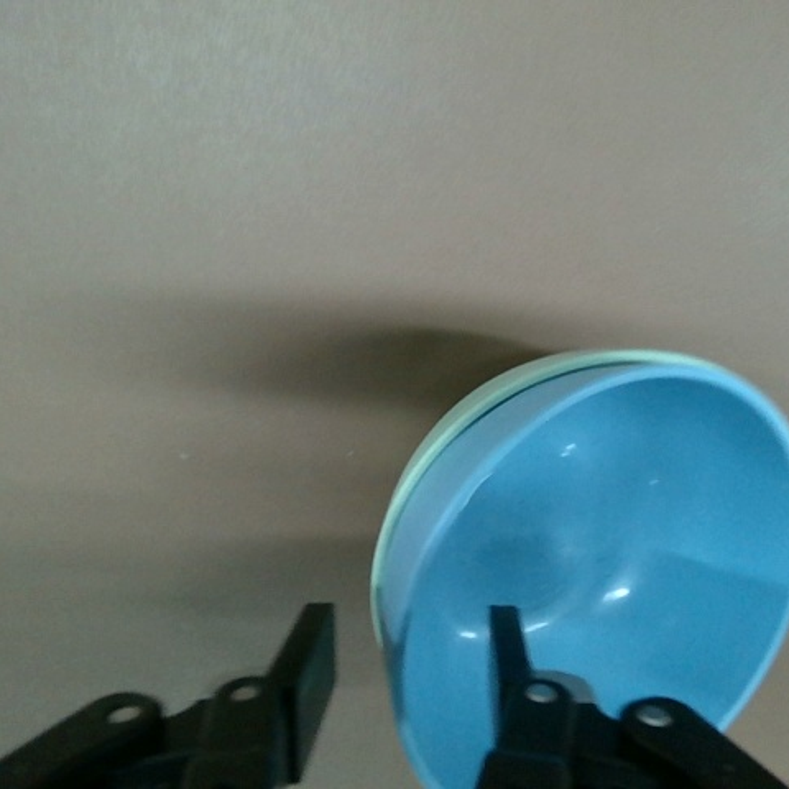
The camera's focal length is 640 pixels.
[INFO] the green bowl located at (398, 507) left/right from fingers: 0.3 cm to the left.
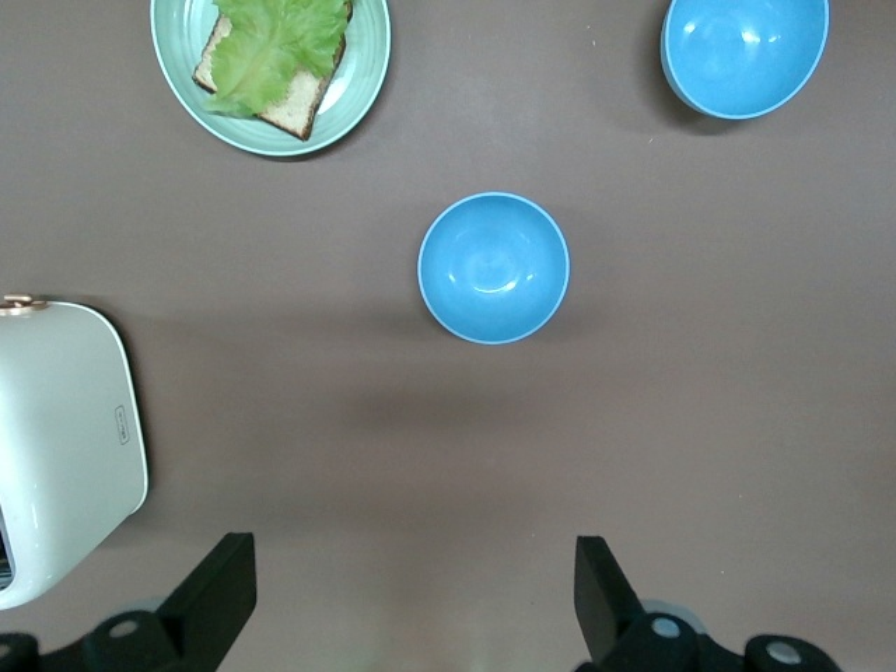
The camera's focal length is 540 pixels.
[INFO] the lettuce leaf left/right from fingers: 13.5 cm to the left.
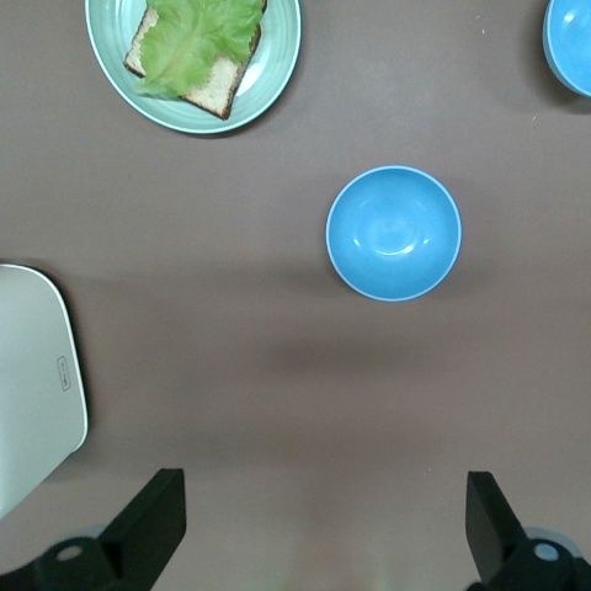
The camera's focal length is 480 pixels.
[INFO] the green plate located at (275, 74) left/right from fingers: 7.3 cm to the left.
